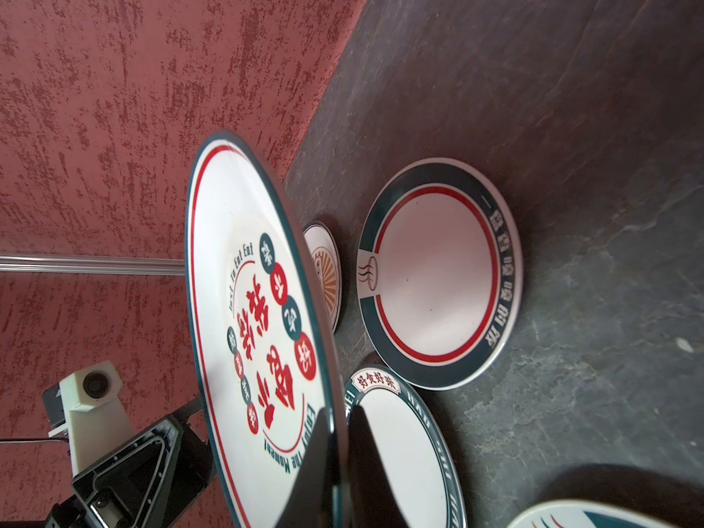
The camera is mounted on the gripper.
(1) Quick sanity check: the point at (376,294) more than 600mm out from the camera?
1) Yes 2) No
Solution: 2
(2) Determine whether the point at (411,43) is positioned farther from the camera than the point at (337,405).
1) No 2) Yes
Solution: 2
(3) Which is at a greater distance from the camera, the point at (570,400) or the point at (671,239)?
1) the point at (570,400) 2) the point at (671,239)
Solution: 1
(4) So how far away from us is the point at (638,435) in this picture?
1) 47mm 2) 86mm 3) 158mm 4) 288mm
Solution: 3
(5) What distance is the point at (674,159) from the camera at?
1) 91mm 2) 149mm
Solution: 2
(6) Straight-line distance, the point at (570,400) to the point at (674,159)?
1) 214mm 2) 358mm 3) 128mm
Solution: 3
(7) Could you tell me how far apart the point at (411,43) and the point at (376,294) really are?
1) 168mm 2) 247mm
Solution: 2
